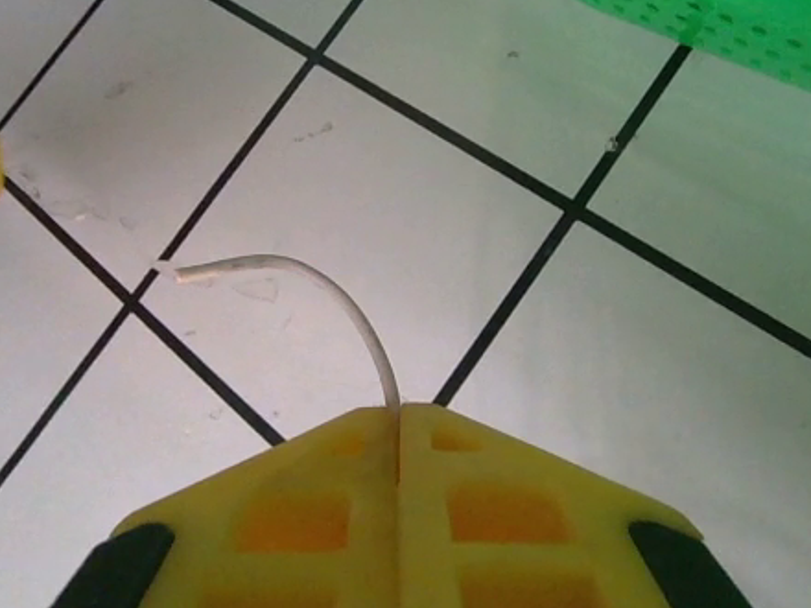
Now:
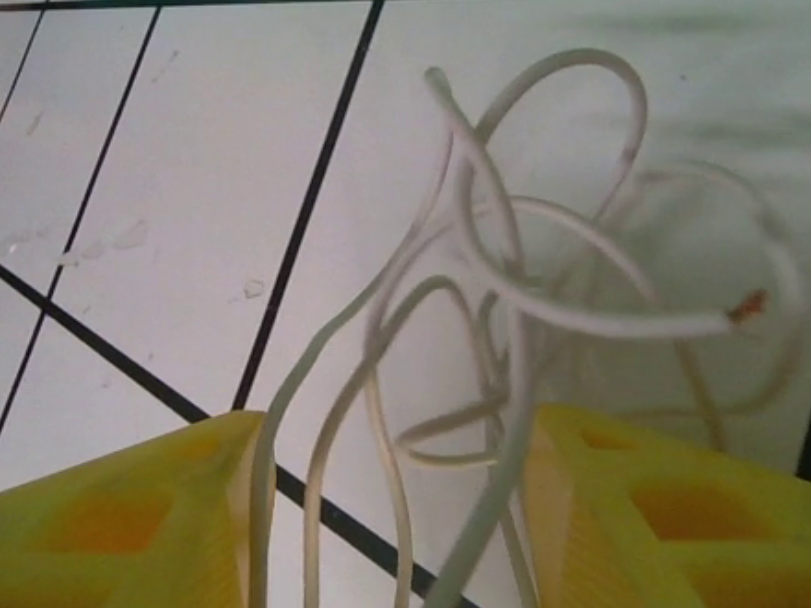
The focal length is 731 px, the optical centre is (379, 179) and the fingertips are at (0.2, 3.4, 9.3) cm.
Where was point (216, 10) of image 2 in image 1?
[385, 110]
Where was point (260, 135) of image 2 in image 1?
[424, 271]
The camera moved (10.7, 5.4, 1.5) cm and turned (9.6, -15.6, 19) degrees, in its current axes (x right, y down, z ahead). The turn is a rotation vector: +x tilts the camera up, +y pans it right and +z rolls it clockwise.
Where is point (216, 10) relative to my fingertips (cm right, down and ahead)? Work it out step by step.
In image 1: (385, 110)
Lens distortion: small
Corrected for the turn = (385, 110) rotated by (-9.6, 15.6, -19) degrees = (583, 199)
Shift in x = 583 − 216 = 367 px
Pixels from centre = 583 − 379 = 204 px
Depth = (focal length × move right − pixels from centre × move ahead) / shift = (731 × 10.7 − 204 × 1.5) / 367 = (7821.7 − 306) / 367 = 7515.7 / 367 = 20.5 cm
Right of the camera = (x − centre x) × depth / focal length = (216 − 379) × 20.5 / 731 = -4.6 cm
Down from the camera = (y − centre y) × depth / focal length = (10 − 179) × 20.5 / 731 = -4.7 cm
From the fingertips = (right, down, depth) − fingertips = (-4.6, -4.7, 20.5) − (0.2, 3.4, 9.3) = (-4.8, -8.1, 11.2) cm
Would the fingertips close on that exact spot? no
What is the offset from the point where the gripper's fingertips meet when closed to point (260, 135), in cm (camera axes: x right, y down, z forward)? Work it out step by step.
In image 1: (424, 271)
Lens distortion: small
Corrected for the turn = (424, 271) rotated by (-9.6, 15.6, -19) degrees = (687, 351)
Shift in x = 687 − 260 = 427 px
Pixels from centre = 687 − 379 = 308 px
Depth = (focal length × move right − pixels from centre × move ahead) / shift = (731 × 10.7 − 308 × 1.5) / 427 = (7821.7 − 462) / 427 = 7359.7 / 427 = 17.2 cm
Right of the camera = (x − centre x) × depth / focal length = (260 − 379) × 17.2 / 731 = -2.8 cm
Down from the camera = (y − centre y) × depth / focal length = (135 − 179) × 17.2 / 731 = -1.0 cm
From the fingertips = (right, down, depth) − fingertips = (-2.8, -1.0, 17.2) − (0.2, 3.4, 9.3) = (-3.0, -4.4, 7.9) cm
Would the fingertips close on that exact spot? no
